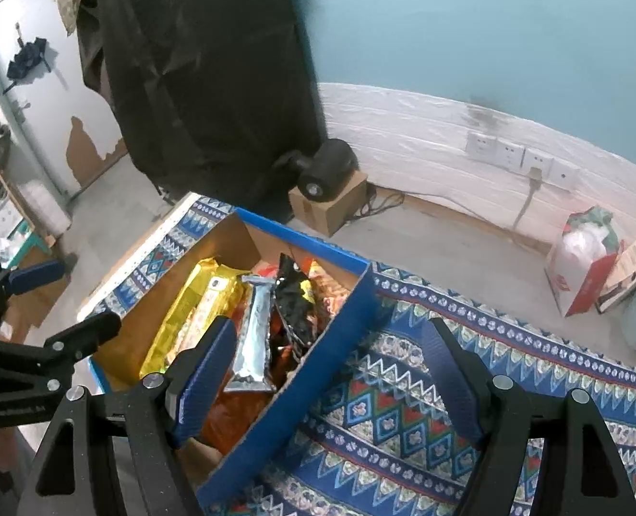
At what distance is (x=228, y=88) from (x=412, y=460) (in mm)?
816

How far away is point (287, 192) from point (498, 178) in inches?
26.93

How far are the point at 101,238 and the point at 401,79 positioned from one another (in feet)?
5.31

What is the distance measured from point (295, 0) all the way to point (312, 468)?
3.535ft

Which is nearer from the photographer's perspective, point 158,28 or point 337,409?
point 337,409

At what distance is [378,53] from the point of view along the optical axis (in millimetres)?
670

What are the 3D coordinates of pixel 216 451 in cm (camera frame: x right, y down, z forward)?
(-12.7, 23.8, 29.1)

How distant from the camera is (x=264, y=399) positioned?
300 millimetres

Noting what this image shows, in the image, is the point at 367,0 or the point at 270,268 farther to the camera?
the point at 367,0

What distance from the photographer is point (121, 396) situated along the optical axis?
0.07 metres

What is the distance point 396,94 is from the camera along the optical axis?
739mm

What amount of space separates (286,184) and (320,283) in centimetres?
69.4

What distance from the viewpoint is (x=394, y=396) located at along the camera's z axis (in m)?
0.30

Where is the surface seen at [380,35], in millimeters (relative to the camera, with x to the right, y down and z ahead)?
(163, -600, 620)

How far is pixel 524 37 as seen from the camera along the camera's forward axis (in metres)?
0.40

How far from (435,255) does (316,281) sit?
0.63 metres

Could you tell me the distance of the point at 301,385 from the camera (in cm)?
25.2

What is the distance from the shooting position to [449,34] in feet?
1.68

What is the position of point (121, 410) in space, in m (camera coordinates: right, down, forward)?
(-0.058, 0.045, 0.064)

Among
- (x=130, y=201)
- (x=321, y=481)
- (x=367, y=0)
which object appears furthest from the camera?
(x=130, y=201)

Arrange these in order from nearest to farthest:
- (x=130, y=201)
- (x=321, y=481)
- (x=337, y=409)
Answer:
1. (x=321, y=481)
2. (x=337, y=409)
3. (x=130, y=201)

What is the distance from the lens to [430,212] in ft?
3.17

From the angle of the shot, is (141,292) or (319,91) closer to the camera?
(141,292)
